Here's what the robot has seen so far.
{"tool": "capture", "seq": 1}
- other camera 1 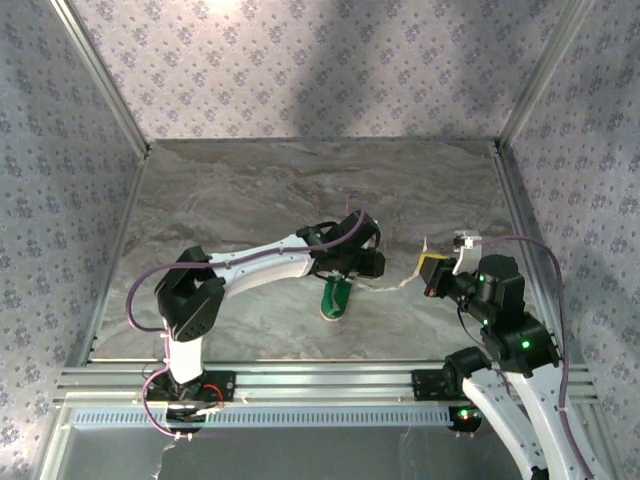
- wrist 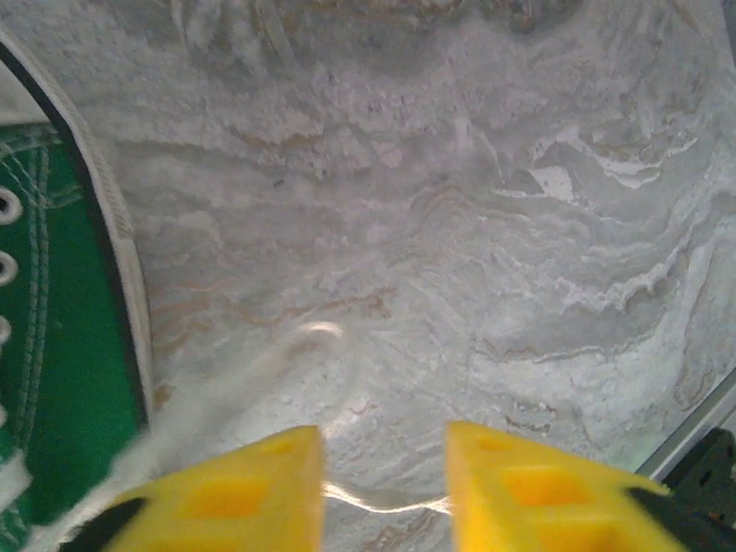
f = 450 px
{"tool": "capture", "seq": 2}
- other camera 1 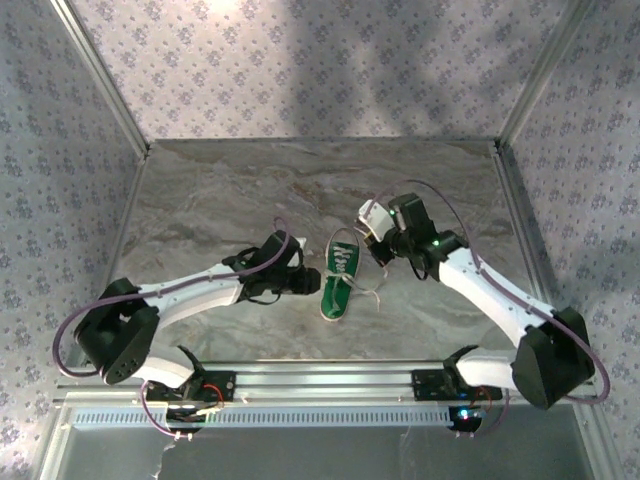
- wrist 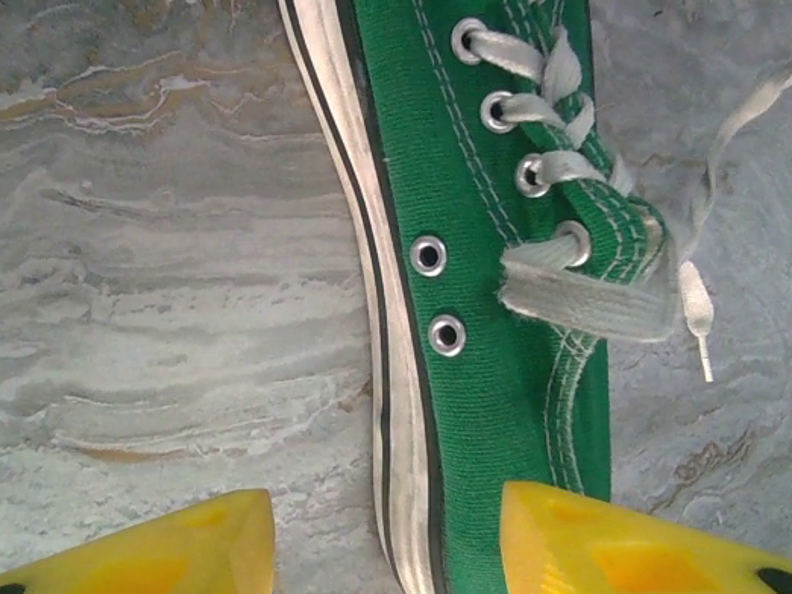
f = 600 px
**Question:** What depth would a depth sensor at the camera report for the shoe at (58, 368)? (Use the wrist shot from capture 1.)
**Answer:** approximately 13.0 centimeters

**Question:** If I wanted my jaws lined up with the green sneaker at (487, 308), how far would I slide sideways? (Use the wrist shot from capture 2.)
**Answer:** right 2.3 centimeters

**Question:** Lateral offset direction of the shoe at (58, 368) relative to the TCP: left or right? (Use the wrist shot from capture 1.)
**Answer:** left

